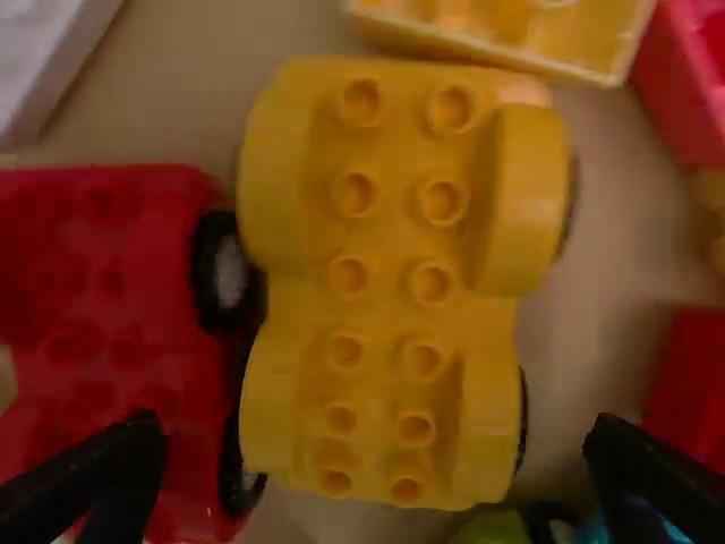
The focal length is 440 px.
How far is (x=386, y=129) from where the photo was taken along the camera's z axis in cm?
7.5

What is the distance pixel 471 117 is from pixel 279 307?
0.157ft

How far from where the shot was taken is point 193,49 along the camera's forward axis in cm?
10.2

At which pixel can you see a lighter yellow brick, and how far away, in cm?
[497, 32], 7.7 cm

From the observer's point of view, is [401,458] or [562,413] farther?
[562,413]

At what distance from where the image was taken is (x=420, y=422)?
0.083 meters

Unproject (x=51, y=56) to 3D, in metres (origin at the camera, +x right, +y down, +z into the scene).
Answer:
(-0.070, -0.048, 0.095)

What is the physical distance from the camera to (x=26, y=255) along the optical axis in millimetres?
91

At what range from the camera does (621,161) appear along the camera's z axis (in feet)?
0.323

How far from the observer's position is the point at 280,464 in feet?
0.270

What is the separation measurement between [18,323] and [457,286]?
0.093 metres

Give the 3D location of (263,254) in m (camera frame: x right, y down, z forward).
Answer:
(-0.019, -0.004, 0.078)

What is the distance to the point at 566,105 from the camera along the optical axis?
9.7 cm

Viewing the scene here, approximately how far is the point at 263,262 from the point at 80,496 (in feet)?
0.154

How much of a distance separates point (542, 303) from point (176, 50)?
10.6cm

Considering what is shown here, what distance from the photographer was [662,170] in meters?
0.098

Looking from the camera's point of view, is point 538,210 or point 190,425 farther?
point 190,425

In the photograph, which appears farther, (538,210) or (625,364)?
(625,364)
